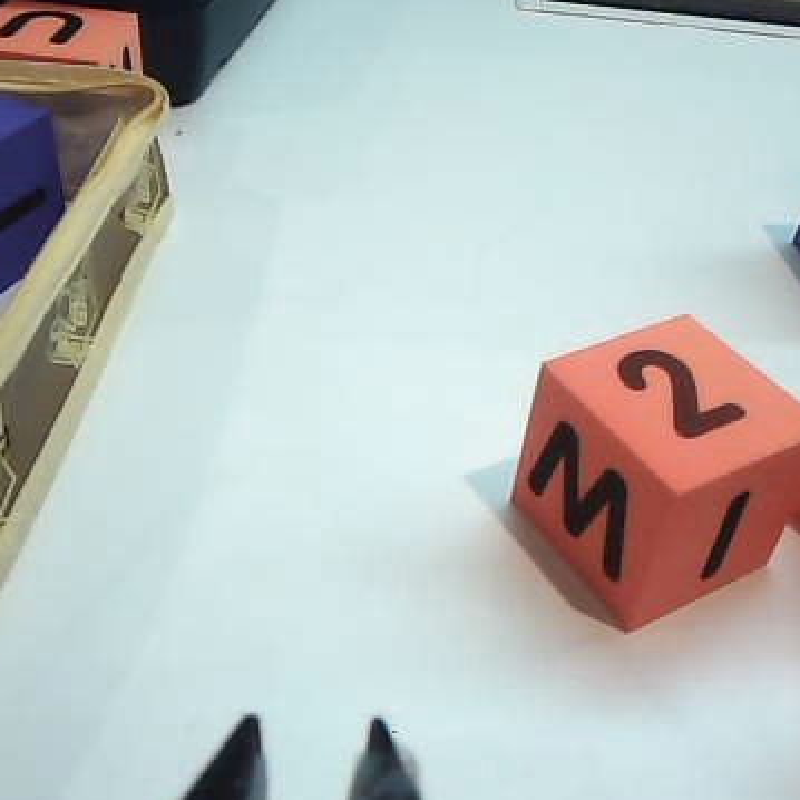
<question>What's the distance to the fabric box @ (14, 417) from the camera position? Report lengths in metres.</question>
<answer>I'd estimate 0.257 m.</answer>
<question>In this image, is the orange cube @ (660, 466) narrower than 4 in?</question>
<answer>Yes</answer>
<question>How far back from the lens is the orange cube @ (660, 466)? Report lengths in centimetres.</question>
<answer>22.7 cm or so.</answer>
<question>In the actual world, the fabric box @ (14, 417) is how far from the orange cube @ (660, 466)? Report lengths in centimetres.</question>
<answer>About 16.0 cm apart.</answer>
